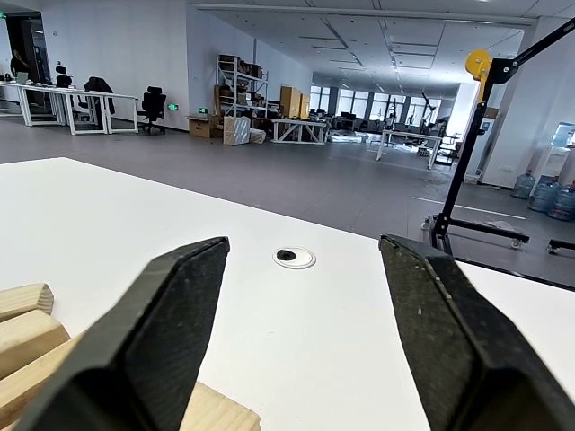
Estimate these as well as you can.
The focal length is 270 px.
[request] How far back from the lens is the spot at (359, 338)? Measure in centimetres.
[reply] about 24.6 cm
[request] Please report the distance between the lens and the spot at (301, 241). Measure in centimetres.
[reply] about 41.3 cm
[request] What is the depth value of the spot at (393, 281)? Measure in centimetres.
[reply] about 8.9 cm
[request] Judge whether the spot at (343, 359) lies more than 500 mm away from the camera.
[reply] nope
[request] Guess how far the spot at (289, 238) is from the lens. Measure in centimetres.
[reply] about 41.5 cm
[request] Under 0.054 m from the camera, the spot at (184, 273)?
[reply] nope
